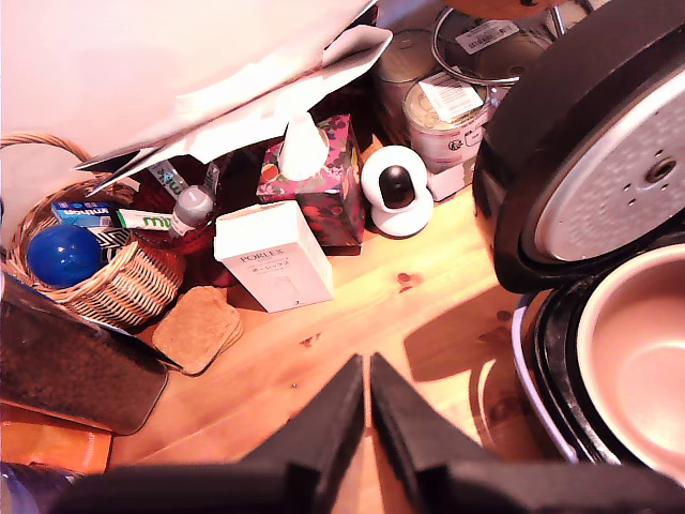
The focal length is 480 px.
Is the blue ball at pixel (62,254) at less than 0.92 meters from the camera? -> yes
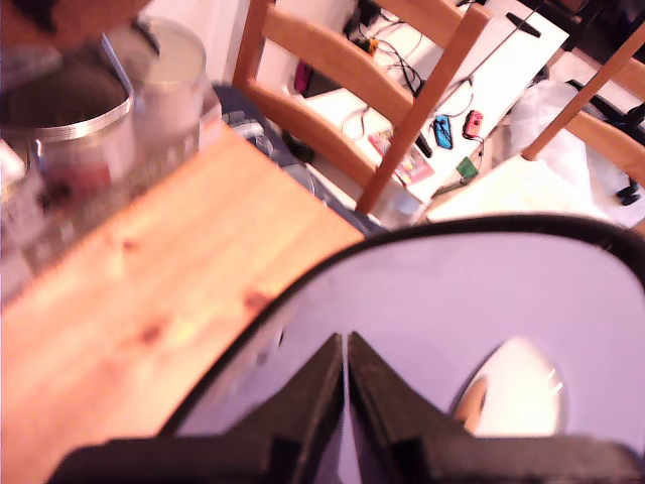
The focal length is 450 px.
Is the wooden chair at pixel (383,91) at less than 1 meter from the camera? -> yes
